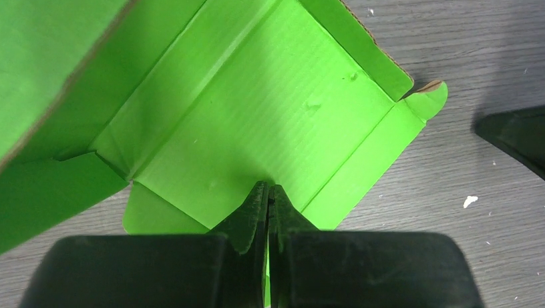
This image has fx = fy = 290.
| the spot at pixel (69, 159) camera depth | 112 mm |
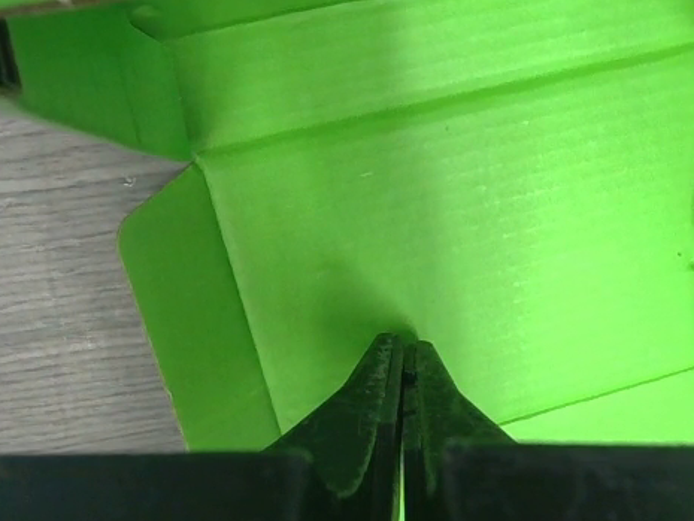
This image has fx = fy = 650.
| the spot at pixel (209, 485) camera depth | 33 mm |
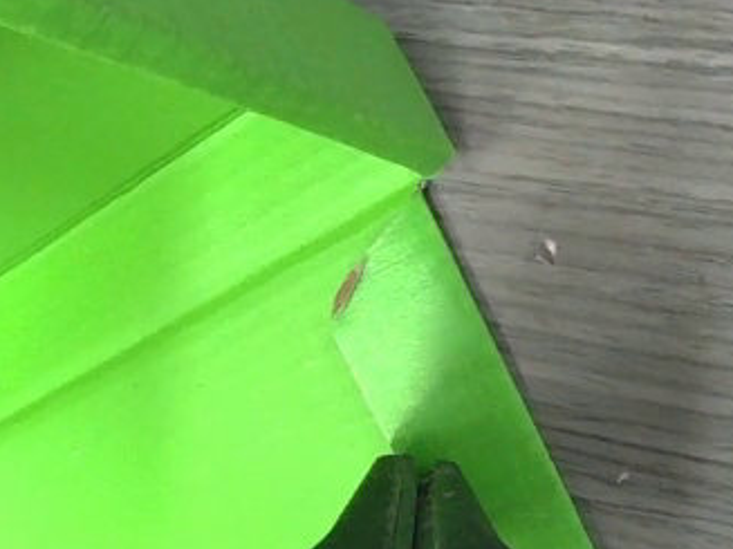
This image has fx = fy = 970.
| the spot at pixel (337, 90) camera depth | 115 mm |
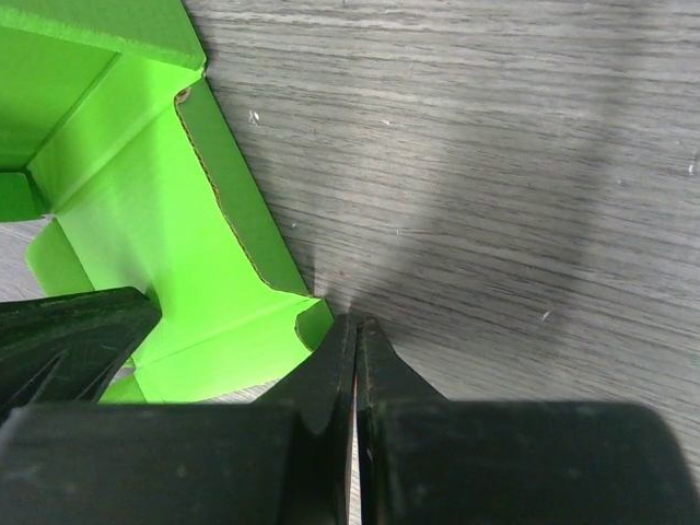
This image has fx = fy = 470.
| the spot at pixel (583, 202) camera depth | 109 mm |
